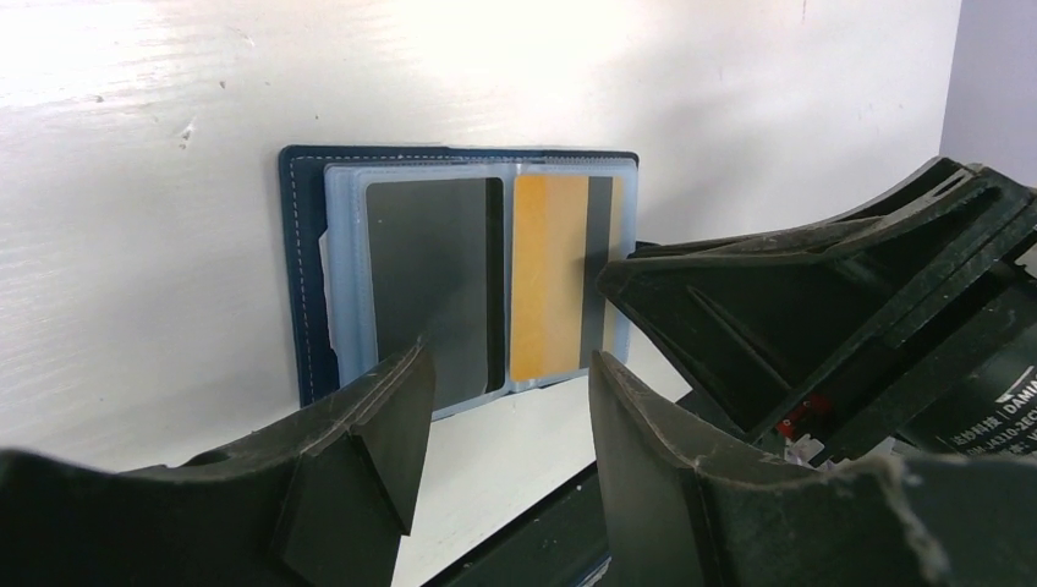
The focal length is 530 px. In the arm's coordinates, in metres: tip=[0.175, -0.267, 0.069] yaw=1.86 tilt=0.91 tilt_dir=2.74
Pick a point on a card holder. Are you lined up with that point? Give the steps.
Card holder: pixel (459, 241)
Going straight down, the gripper lands at: (422, 319)
Gap right in the picture ≈ 0.015 m
Gap up in the picture ≈ 0.027 m
Picture right, in the arm's axes = (cos(yaw), sin(yaw)) = (cos(1.86), sin(1.86)) = (-0.285, 0.958)
Picture up, in the arm's axes = (-sin(yaw), cos(yaw)) = (-0.958, -0.285)
Move = gap right × picture right + gap up × picture up = 0.015 × (-0.285, 0.958) + 0.027 × (-0.958, -0.285) = (-0.030, 0.007) m
Goal = tip + move = (0.175, -0.267) + (-0.030, 0.007) = (0.145, -0.260) m
Distance to move = √((-0.030)² + 0.007²) = 0.031 m
Lined up (within 0.02 m)? 0.031 ≥ 0.02, so no
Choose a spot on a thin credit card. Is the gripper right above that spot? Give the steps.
Thin credit card: pixel (566, 204)
Going straight down, the gripper lands at: (422, 319)
Gap right in the picture ≈ 0.066 m
Gap up in the picture ≈ 0.038 m
Picture right, in the arm's axes = (cos(yaw), sin(yaw)) = (cos(1.86), sin(1.86)) = (-0.285, 0.958)
Picture up, in the arm's axes = (-sin(yaw), cos(yaw)) = (-0.958, -0.285)
Move = gap right × picture right + gap up × picture up = 0.066 × (-0.285, 0.958) + 0.038 × (-0.958, -0.285) = (-0.055, 0.052) m
Goal = tip + move = (0.175, -0.267) + (-0.055, 0.052) = (0.120, -0.215) m
Distance to move = √((-0.055)² + 0.052²) = 0.076 m
Lined up (within 0.02 m)? 0.076 ≥ 0.02, so no
